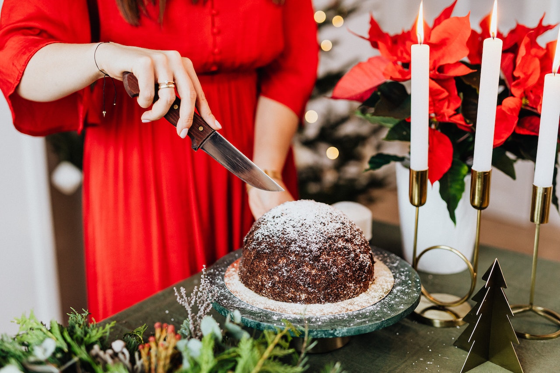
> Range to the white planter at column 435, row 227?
about 102.6 centimeters
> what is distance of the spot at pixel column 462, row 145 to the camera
about 97.9 centimeters
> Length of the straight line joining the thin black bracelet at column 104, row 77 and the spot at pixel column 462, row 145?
about 53.4 centimeters
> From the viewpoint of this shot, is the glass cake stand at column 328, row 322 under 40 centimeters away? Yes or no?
no
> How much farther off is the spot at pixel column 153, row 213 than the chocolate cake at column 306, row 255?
about 28.0 centimeters
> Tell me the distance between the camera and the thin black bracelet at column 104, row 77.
about 88.2 centimeters
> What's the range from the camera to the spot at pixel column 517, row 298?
about 98.8 centimeters
